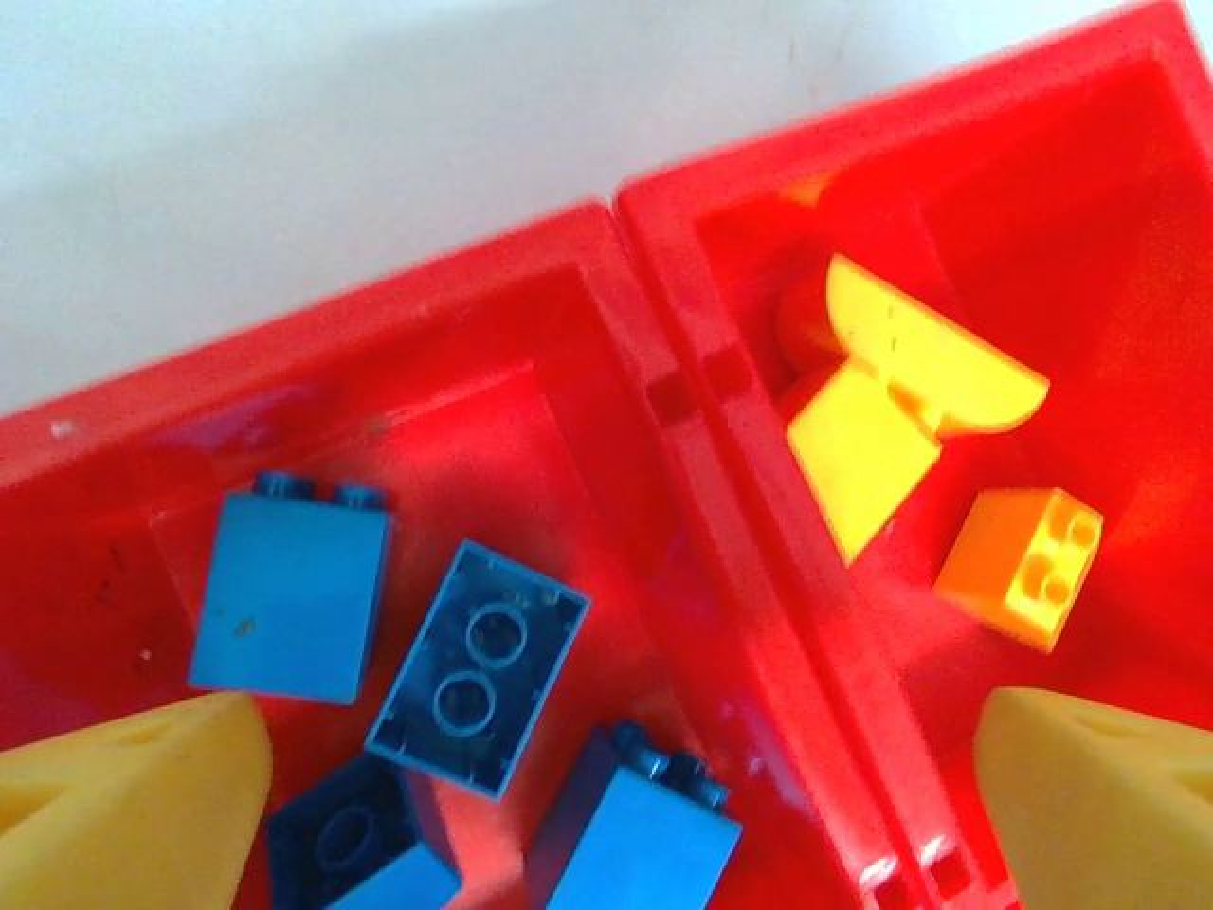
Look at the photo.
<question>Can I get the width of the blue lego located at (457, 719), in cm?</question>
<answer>3.0 cm</answer>
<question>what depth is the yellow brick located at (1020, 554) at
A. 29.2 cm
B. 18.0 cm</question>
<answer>B. 18.0 cm</answer>
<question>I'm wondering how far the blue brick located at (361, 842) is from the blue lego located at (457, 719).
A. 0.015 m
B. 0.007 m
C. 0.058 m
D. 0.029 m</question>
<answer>D. 0.029 m</answer>
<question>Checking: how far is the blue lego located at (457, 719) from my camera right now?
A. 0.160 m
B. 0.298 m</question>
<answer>A. 0.160 m</answer>
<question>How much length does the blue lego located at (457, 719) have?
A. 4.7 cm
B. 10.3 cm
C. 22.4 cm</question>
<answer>A. 4.7 cm</answer>
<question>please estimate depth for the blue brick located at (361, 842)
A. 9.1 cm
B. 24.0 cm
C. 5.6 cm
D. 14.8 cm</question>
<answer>D. 14.8 cm</answer>
